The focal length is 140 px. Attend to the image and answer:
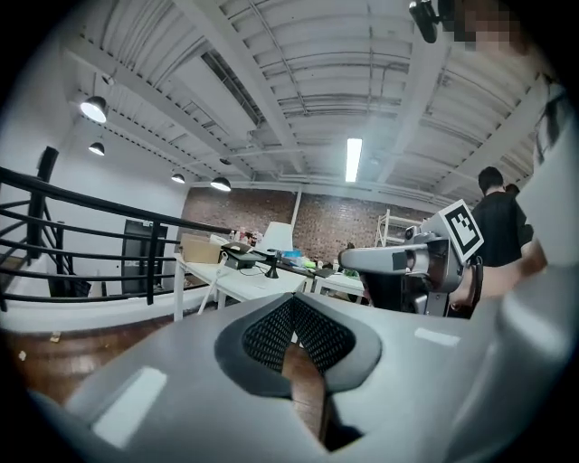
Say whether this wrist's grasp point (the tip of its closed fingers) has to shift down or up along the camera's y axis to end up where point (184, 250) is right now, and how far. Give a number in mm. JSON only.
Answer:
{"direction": "down", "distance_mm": 76}

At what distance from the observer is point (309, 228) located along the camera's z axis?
3.790 metres

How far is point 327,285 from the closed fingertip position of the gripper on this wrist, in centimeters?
117.3

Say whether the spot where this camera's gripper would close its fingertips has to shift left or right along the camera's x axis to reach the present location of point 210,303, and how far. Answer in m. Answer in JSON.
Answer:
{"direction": "left", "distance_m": 1.048}

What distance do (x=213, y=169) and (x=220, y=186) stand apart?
9.254 ft

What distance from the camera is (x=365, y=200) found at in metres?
3.451

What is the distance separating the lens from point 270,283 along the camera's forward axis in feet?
2.530

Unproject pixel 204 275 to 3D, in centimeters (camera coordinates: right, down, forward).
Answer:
(-46.1, 24.4, 65.6)

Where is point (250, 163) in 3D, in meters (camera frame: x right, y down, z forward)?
(-1.309, -2.229, 4.162)

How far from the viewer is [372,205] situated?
11.059 ft

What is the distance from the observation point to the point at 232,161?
12.002 ft

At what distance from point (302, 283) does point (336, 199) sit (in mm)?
3269

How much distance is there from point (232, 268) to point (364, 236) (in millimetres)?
3363

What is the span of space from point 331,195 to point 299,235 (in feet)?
4.807

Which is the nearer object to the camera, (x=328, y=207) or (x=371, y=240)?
(x=371, y=240)

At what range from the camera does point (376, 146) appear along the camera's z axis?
217.4 centimetres

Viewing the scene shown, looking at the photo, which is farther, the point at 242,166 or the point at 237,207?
the point at 237,207

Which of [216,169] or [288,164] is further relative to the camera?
[216,169]

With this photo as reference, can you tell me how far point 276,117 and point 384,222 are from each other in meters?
3.382

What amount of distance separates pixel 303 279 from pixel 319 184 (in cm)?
353.0

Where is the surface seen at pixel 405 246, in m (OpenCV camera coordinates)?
(0.134, 0.018, 0.130)

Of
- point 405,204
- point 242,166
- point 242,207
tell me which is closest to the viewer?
point 405,204

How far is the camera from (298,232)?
12.670 ft

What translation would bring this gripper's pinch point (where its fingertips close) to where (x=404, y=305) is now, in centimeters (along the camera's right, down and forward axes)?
(14.4, 4.6, 2.7)

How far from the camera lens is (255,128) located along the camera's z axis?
207.4cm

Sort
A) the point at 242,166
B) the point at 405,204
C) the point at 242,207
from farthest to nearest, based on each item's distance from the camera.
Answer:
the point at 242,207, the point at 242,166, the point at 405,204

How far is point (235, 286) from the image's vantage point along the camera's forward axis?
2.039 ft
